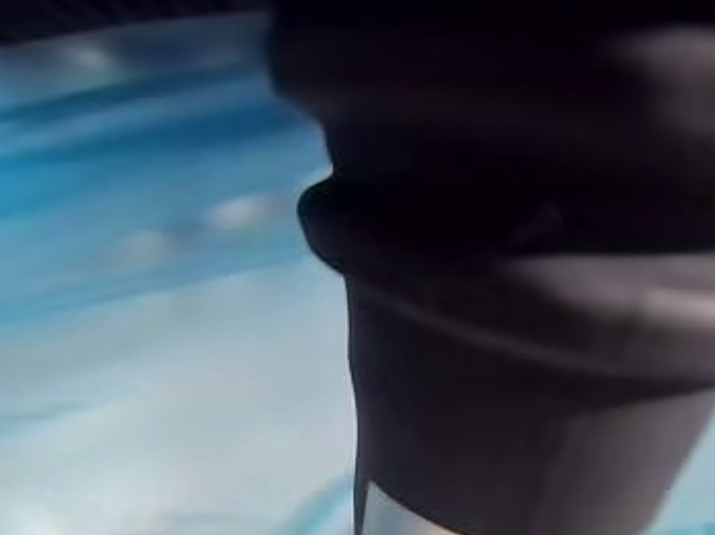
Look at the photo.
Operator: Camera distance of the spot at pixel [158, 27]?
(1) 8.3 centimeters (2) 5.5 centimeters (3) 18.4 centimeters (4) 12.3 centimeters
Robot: (1) 8.3 centimeters
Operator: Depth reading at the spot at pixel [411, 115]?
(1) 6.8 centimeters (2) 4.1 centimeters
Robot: (1) 6.8 centimeters
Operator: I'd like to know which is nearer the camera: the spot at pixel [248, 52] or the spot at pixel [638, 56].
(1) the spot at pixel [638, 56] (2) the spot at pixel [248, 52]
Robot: (1) the spot at pixel [638, 56]
